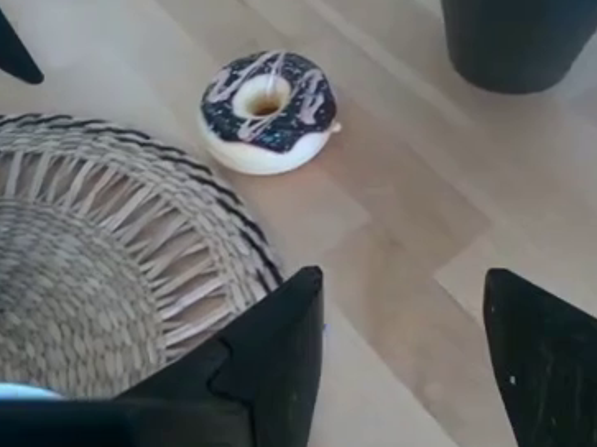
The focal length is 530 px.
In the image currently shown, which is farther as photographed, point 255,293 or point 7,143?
point 7,143

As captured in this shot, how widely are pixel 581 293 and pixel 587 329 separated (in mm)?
204

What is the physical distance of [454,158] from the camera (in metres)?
0.30

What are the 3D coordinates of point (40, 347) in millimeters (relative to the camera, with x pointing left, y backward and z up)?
(126, -278, -61)

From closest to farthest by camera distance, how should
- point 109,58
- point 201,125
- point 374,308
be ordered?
1. point 374,308
2. point 201,125
3. point 109,58

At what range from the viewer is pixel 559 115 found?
0.30 m

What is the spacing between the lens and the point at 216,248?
0.29 meters

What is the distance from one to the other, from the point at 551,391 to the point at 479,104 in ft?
0.90

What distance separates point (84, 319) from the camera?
0.925ft

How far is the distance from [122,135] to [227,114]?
0.08 metres

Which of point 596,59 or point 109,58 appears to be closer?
point 596,59

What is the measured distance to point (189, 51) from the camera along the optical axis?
1.241ft

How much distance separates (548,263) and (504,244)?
0.02m

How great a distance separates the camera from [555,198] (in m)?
0.28

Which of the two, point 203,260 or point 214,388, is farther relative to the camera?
point 203,260

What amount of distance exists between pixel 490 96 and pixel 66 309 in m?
0.27

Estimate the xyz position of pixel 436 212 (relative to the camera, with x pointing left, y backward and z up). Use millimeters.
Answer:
(-76, -286, 6)

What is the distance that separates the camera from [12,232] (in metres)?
0.32

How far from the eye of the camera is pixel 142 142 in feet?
1.11

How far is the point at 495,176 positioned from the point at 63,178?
25.4 centimetres

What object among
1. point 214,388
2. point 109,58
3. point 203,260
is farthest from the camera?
point 109,58

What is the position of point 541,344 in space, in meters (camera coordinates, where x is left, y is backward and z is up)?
(-0.037, -0.077, -0.018)

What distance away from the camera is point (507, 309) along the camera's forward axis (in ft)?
0.29
